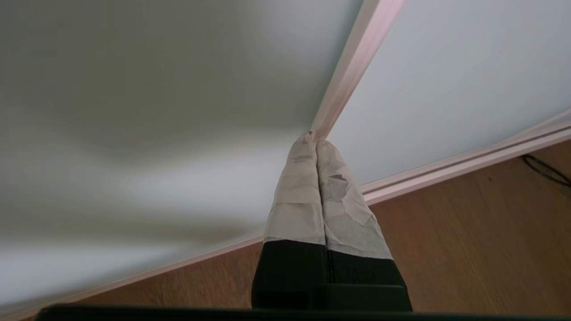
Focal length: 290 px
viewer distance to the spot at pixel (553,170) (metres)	1.00
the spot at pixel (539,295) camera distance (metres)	0.86
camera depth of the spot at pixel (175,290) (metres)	0.75
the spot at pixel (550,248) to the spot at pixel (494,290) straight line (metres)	0.26
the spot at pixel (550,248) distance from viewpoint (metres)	0.92
